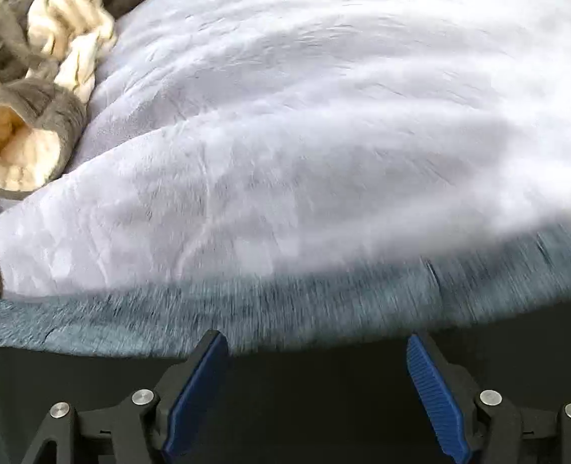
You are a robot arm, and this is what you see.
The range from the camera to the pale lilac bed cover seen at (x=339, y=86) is 168 millimeters.
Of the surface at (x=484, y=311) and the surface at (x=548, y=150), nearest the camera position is the surface at (x=484, y=311).
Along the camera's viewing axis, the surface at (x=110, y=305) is 140 millimeters out.
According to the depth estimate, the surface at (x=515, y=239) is 125 millimeters from the camera.
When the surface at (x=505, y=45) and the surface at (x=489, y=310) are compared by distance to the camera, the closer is the surface at (x=489, y=310).
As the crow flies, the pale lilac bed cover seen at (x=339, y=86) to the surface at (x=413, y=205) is 86 millimeters.
